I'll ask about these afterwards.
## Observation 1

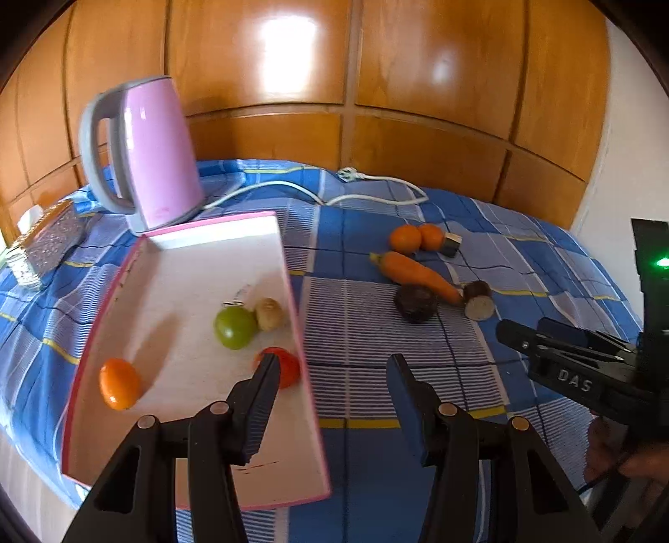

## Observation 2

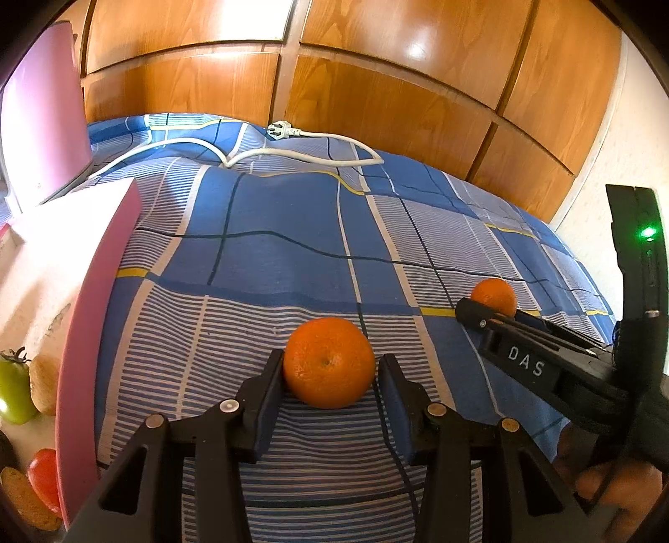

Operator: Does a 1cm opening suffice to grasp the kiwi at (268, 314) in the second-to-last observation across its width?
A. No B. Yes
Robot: A
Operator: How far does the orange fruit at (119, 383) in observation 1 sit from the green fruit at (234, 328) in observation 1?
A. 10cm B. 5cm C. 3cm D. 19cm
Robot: A
